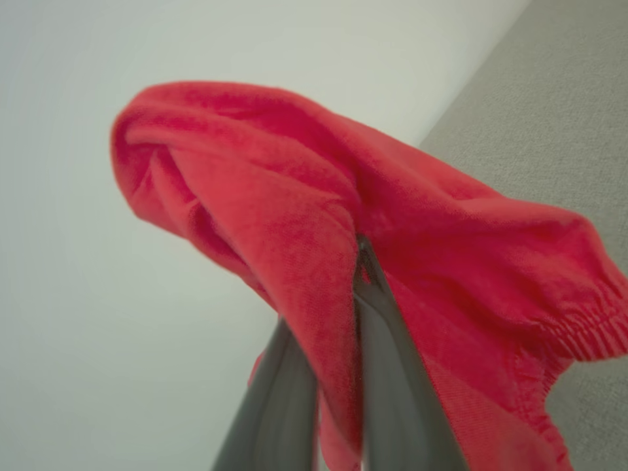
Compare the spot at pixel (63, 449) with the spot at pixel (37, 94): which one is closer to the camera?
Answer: The spot at pixel (37, 94)
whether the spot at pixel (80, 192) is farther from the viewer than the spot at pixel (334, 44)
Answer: No
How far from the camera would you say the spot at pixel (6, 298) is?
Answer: 13.4 inches
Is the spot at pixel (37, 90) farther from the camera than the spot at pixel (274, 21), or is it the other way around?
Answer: The spot at pixel (274, 21)
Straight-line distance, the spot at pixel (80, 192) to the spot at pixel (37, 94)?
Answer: 3.9 inches
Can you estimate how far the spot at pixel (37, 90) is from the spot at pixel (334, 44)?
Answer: 13.5 inches
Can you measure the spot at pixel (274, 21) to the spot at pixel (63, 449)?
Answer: 23.7 inches
